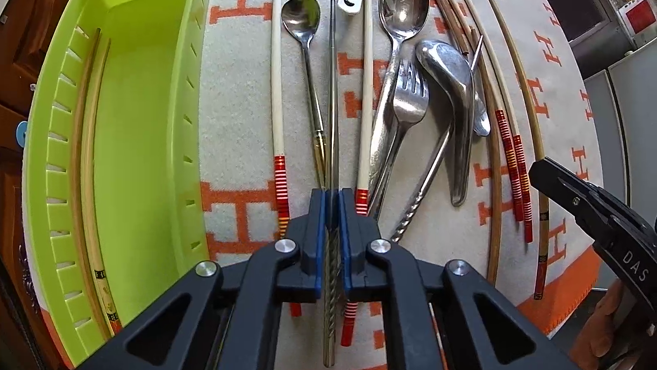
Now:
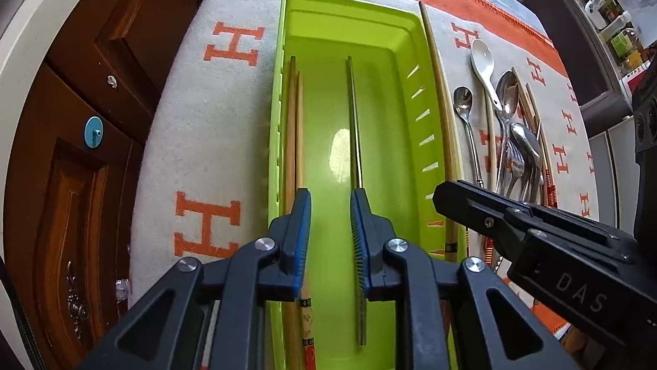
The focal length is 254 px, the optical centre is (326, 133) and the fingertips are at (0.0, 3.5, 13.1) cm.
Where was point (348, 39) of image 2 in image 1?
out of view
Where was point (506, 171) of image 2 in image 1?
[392, 114]
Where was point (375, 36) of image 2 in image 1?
out of view
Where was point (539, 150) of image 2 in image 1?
[476, 81]
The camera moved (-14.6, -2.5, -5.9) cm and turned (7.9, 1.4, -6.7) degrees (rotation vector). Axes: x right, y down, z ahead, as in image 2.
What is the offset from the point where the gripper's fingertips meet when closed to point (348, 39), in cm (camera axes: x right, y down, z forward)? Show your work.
Same point in image 1: out of view, so can't triangulate
Depth by eye ≈ 21.6 cm
Right of the camera ≈ 2.0 cm
Down from the camera ≈ -8.4 cm
From the fingertips = (right, down, depth) - fingertips = (2.0, -8.4, 21.6) - (0.0, 3.5, 13.1) = (2.0, -11.9, 8.5) cm
Is that point where the fingertips would close? no
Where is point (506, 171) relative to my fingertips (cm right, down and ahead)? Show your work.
Same point in image 1: (392, 114)
Lens distortion: too large to triangulate
Depth by eye ≈ 20.9 cm
Right of the camera ≈ 18.3 cm
Down from the camera ≈ 3.9 cm
From the fingertips = (right, down, depth) - fingertips = (18.3, 3.9, 20.9) - (0.0, 3.5, 13.1) = (18.3, 0.4, 7.8) cm
Is that point where the fingertips would close? no
